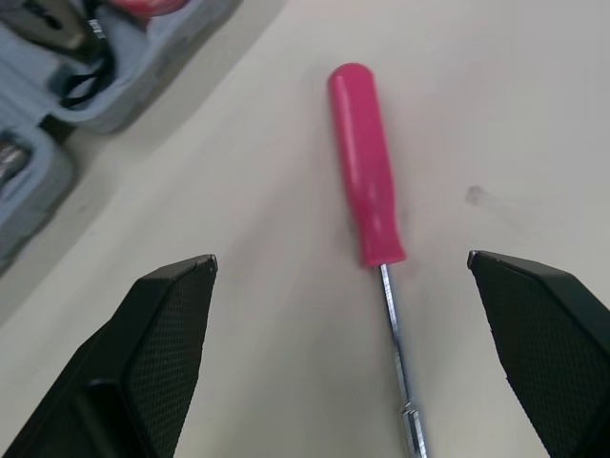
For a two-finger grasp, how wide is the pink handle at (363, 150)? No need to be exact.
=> 0.02m
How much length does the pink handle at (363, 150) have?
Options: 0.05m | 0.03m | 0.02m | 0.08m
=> 0.08m
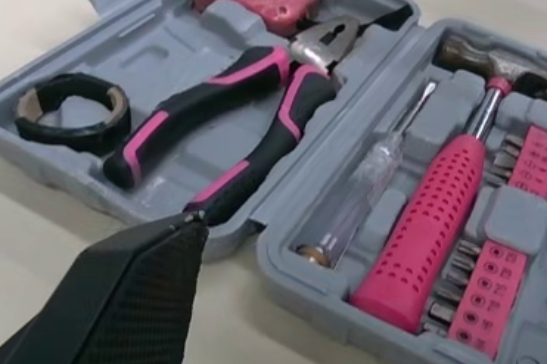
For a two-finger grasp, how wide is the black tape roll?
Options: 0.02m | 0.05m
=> 0.05m
